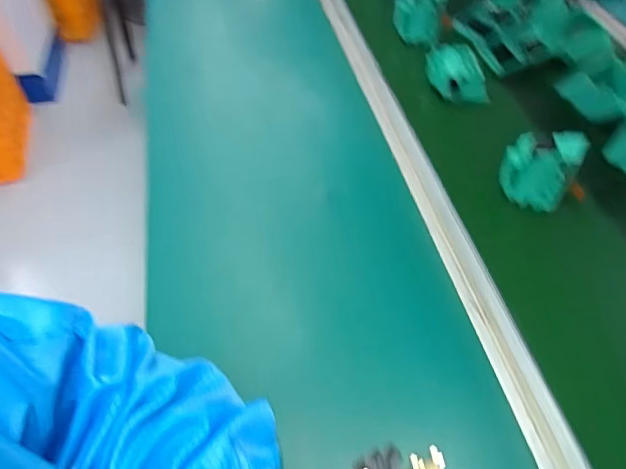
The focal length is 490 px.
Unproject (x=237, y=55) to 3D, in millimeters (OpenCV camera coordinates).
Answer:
(-274, -654, 1840)

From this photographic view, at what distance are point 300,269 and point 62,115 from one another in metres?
1.118

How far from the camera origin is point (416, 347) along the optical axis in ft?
5.945

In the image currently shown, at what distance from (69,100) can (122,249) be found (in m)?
0.608

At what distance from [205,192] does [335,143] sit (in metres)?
0.583

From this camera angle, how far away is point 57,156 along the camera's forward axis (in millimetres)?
2021

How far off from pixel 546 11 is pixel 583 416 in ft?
2.066

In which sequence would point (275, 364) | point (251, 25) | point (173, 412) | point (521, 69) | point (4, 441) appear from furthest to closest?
point (275, 364)
point (251, 25)
point (521, 69)
point (173, 412)
point (4, 441)

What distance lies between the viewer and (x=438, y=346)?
176.5 cm

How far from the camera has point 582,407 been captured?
54.3cm

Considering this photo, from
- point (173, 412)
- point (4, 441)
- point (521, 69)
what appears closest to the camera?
point (4, 441)

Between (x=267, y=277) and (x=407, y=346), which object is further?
(x=267, y=277)

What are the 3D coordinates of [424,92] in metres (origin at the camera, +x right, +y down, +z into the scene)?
(0.165, -0.207, 0.721)

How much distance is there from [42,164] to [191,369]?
6.349 feet

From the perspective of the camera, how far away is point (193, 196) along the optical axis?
2085 mm

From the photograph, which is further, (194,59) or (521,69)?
(194,59)

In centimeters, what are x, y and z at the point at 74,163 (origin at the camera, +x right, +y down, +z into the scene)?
(-96.2, -28.4, 203.5)

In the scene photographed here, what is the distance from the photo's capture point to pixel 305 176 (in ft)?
6.682

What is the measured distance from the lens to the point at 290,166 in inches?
80.11

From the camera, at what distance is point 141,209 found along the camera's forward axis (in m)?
2.074

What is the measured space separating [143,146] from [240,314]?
0.793 meters

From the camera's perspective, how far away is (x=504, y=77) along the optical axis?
73.6cm

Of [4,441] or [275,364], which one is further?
[275,364]
